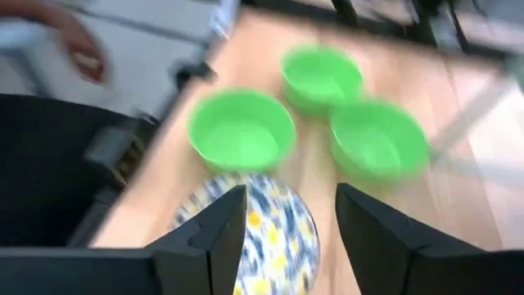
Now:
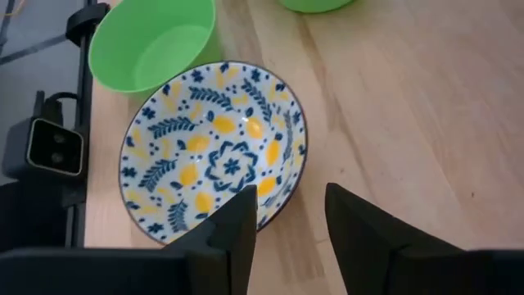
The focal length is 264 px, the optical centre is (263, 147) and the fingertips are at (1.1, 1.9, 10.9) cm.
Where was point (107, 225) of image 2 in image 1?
[122, 237]
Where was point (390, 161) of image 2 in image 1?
out of view
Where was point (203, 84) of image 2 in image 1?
[261, 190]
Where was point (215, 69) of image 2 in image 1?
[274, 183]
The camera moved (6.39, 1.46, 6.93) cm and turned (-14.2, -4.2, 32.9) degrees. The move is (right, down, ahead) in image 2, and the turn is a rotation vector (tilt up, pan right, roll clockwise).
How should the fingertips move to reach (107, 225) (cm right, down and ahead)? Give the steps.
Match in image 1: (122, 237)
Lens distortion: small
With the camera's turn undone = (122, 237) rotated by (14.2, 4.2, -32.9) degrees = (201, 220)
Parallax in x = 201 - 107 = 94 px
Pixels from centre = 201 - 263 = -62 px
Depth = (focal length * move right - pixels from centre * move ahead) / parallax = (264 * 6.39 - (-62) * 6.93) / 94 = (1686.96 - (-429.66)) / 94 = 2116.62 / 94 = 22.5 cm
Right of the camera ~ -13.4 cm
Down from the camera ~ 6.8 cm
Offset = (right, down, depth) - fingertips = (-13.4, 6.8, 22.5) - (1.1, 1.9, 10.9) = (-14.5, 4.9, 11.6) cm
Between the fingers? no
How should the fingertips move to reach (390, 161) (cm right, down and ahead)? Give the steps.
Match in image 1: out of view, so can't triangulate
Depth ~ 18.4 cm
Right of the camera = (x - centre x) * depth / focal length = (390 - 263) * 18.4 / 264 = 8.9 cm
Down from the camera = (y - centre y) * depth / focal length = (161 - 147) * 18.4 / 264 = 1.0 cm
Offset = (right, down, depth) - fingertips = (8.9, 1.0, 18.4) - (1.1, 1.9, 10.9) = (7.8, -0.9, 7.5) cm
Between the fingers? no
